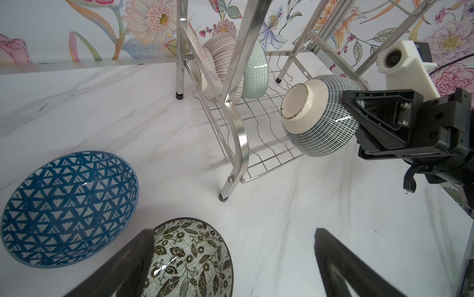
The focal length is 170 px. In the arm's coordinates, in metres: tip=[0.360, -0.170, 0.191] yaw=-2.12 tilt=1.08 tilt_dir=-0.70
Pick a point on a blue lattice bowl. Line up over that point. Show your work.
Blue lattice bowl: at (69, 208)
Where the gripper would land: (201, 254)
Offset right in the image ≈ -0.174 m
Offset up in the image ≈ 0.046 m
Image right, in the arm's axes = (cos(yaw), sin(yaw)) = (cos(-2.12), sin(-2.12)) = (-0.522, -0.853)
Image up, in the arm's axes = (-sin(yaw), cos(yaw)) = (0.853, -0.522)
Move = offset right · image right + offset up · image up = -0.174 · (-0.522, -0.853) + 0.046 · (0.853, -0.522) = (0.130, 0.124) m
Target = tip + move = (0.360, -0.170) + (0.130, 0.124) = (0.490, -0.046) m
Distance to move = √(0.130² + 0.124²) = 0.180 m
Lined up already (within 0.02 m)? 0.180 ≥ 0.02, so no
